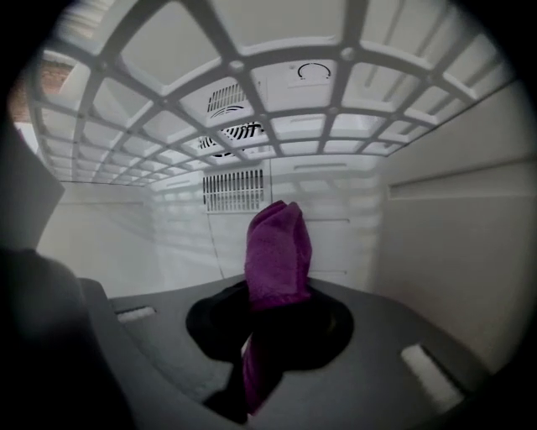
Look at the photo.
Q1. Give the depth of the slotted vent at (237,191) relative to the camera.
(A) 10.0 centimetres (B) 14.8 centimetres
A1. (B) 14.8 centimetres

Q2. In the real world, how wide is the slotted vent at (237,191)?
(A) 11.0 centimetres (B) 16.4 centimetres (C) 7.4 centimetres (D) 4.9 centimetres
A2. (D) 4.9 centimetres

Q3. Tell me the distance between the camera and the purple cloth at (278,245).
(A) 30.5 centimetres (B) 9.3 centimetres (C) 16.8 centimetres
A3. (B) 9.3 centimetres

